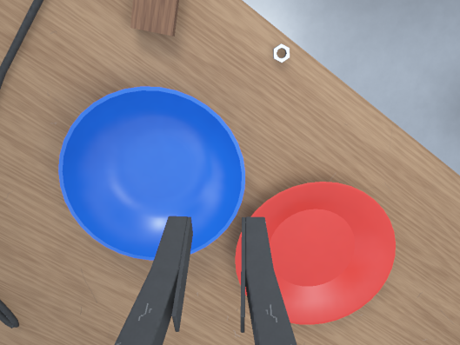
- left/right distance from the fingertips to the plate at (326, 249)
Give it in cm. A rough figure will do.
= right: 9
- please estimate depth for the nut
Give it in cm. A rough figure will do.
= 32
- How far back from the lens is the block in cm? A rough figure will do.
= 29
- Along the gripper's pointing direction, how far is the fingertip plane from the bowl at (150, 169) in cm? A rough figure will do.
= 17
